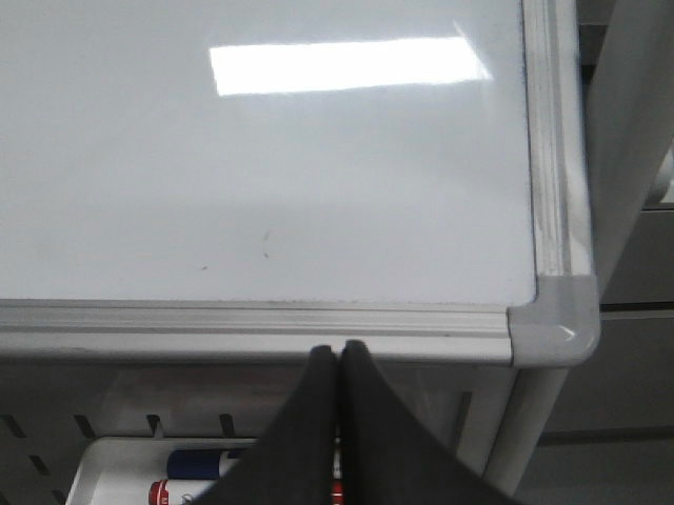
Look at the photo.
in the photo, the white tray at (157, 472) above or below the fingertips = below
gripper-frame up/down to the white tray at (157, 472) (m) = down 0.158
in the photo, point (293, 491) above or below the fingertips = below
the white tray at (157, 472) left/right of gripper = left
